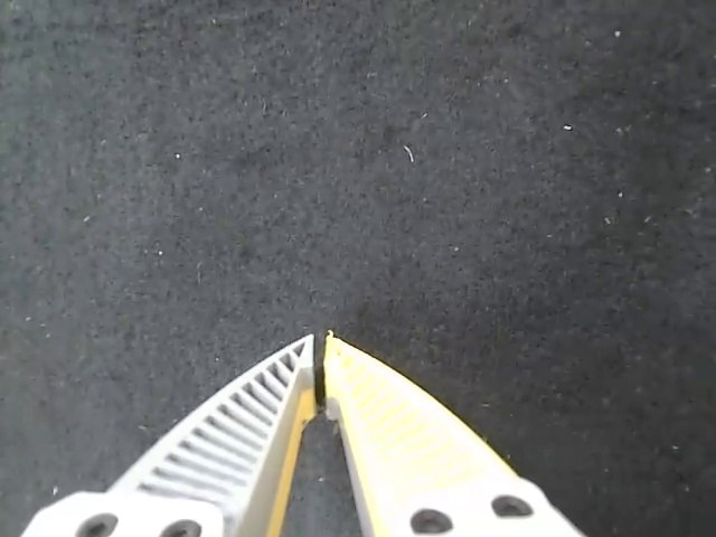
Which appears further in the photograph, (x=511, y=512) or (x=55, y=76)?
(x=55, y=76)

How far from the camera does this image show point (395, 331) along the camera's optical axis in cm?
13.0

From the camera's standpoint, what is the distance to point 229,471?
0.083m

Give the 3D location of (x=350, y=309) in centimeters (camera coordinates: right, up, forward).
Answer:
(0.1, -1.2, 13.2)

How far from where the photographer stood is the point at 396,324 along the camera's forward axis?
0.428 feet

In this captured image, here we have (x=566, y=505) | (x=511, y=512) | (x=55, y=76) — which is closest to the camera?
(x=511, y=512)

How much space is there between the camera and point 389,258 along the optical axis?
0.132 m

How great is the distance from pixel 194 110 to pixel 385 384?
0.300 ft

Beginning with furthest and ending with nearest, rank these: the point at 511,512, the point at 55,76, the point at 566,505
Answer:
the point at 55,76 → the point at 566,505 → the point at 511,512

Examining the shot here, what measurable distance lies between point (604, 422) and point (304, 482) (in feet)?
0.245

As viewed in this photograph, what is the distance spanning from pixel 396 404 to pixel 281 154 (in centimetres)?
7.4

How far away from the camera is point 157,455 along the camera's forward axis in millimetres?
86

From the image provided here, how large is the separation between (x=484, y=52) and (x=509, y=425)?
96 millimetres

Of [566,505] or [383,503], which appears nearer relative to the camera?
[383,503]

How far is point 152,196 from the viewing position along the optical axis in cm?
14.0

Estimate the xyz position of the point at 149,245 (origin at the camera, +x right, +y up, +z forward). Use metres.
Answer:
(-0.054, 0.004, 0.139)

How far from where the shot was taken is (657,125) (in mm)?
129

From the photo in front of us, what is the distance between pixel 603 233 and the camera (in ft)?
0.418

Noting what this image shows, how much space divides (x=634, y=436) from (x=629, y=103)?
0.083m

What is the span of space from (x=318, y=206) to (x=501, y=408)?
0.227 feet

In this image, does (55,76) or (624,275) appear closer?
(624,275)

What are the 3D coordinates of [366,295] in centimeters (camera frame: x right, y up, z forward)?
(0.5, -0.9, 13.2)

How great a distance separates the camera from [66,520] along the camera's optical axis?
0.070 m
